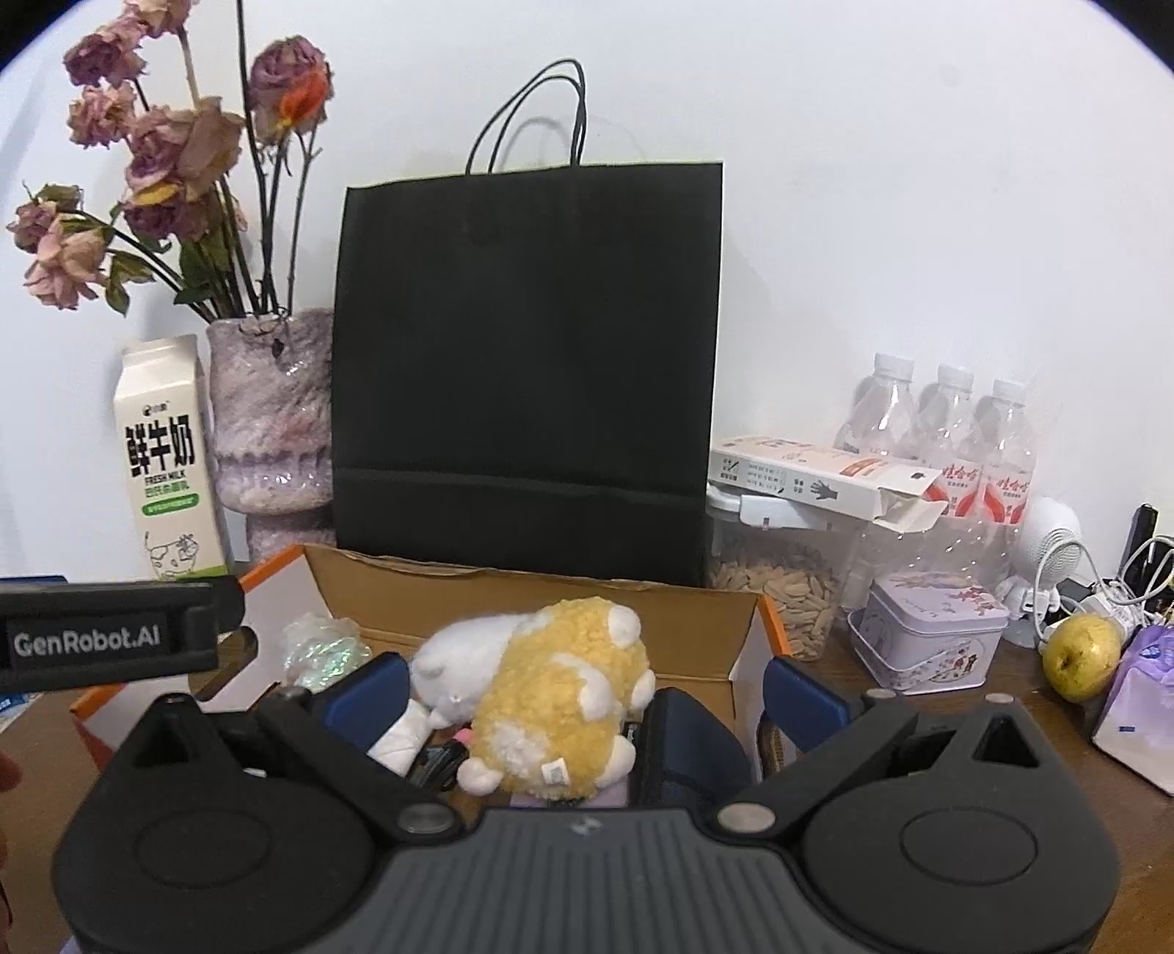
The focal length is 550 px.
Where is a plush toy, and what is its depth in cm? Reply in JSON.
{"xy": [548, 720], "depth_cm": 17.9}
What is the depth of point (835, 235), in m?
0.362
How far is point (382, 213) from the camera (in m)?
0.298
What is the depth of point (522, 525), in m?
0.349
